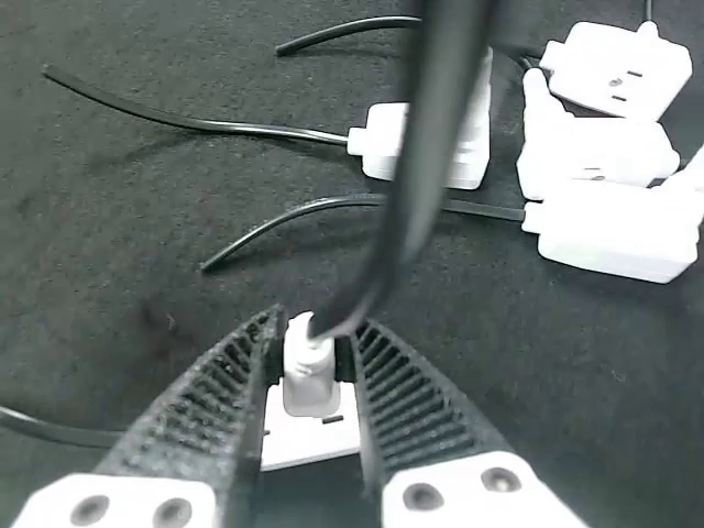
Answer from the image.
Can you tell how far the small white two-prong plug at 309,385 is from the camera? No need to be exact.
Around 12 cm.
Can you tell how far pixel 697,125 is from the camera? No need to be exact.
Around 22 cm.
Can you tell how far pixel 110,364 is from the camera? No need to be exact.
Around 17 cm.
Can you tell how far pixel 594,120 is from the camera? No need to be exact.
Around 19 cm.
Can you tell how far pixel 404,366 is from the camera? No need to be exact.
Around 10 cm.
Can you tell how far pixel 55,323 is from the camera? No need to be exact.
Around 18 cm.
